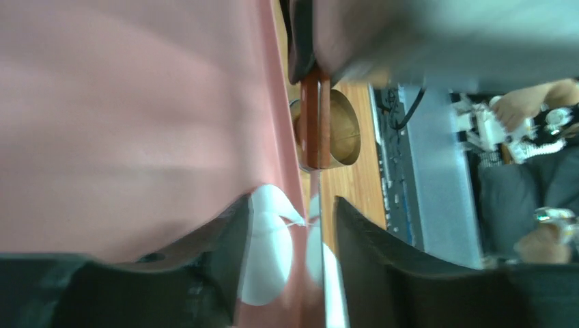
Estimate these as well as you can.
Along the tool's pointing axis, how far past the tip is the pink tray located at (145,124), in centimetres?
3.6 centimeters or so.
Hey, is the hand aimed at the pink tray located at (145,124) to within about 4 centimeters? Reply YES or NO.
NO
